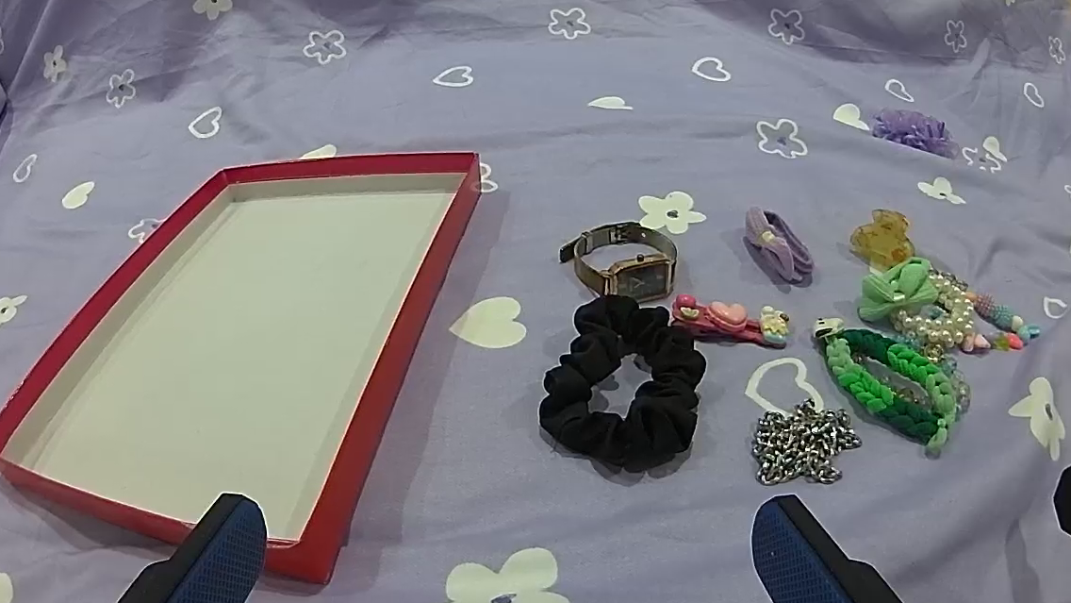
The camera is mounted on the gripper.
Starting from the centre of the picture, which direction leads toward the pink clip, left or right? -> Right
If you stood in front of the camera looking at it, would the pink clip be on your right? -> No
